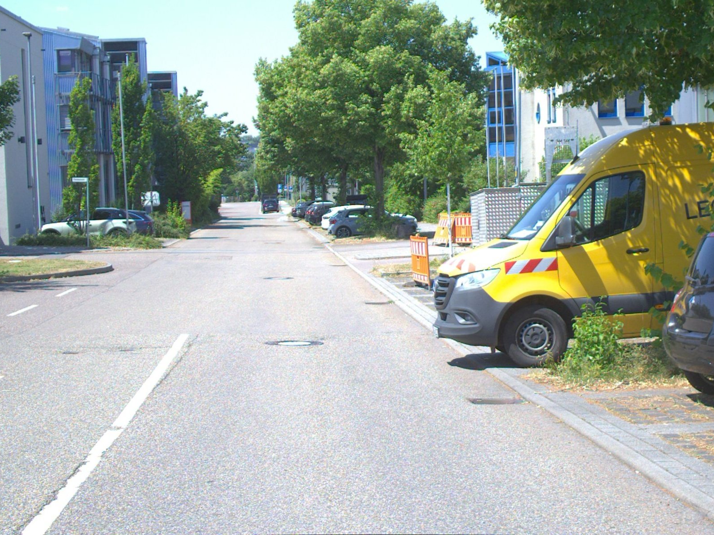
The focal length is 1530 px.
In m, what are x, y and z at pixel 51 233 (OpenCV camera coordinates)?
(-12.09, -1.33, 60.79)

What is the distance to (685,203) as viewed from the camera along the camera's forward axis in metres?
16.5

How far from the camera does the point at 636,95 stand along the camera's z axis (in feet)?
50.9

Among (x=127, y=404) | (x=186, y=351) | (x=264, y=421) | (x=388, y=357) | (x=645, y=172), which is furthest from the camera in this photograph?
(x=186, y=351)

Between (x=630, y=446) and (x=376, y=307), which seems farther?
(x=376, y=307)

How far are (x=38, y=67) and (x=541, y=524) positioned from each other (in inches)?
2494

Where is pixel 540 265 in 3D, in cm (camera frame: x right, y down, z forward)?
(198, -3, 1648)

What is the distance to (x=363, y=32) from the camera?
209 feet

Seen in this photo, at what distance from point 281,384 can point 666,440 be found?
5540 millimetres

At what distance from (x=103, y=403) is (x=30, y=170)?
51.7 metres

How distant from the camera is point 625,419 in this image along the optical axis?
12.1 m

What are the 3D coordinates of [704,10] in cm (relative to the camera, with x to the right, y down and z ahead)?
(358, -264, 1570)

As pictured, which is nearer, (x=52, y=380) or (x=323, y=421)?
(x=323, y=421)

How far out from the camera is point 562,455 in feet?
35.2

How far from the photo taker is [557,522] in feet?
27.2

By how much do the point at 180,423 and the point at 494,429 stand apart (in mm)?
2656

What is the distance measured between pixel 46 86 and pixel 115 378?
182 feet

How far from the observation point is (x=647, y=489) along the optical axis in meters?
9.26

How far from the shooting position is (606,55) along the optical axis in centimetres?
1394

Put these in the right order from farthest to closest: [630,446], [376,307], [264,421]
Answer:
[376,307]
[264,421]
[630,446]

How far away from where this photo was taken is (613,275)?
54.1 feet

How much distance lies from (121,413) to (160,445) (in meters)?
2.05
